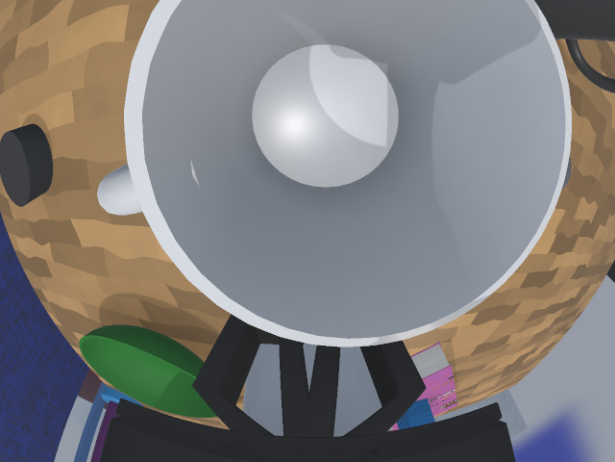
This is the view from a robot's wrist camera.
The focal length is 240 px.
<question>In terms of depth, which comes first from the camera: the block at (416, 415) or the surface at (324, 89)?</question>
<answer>the surface at (324, 89)</answer>
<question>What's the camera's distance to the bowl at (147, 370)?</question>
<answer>about 20.2 cm</answer>
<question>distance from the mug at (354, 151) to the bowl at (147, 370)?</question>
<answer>about 29.5 cm</answer>
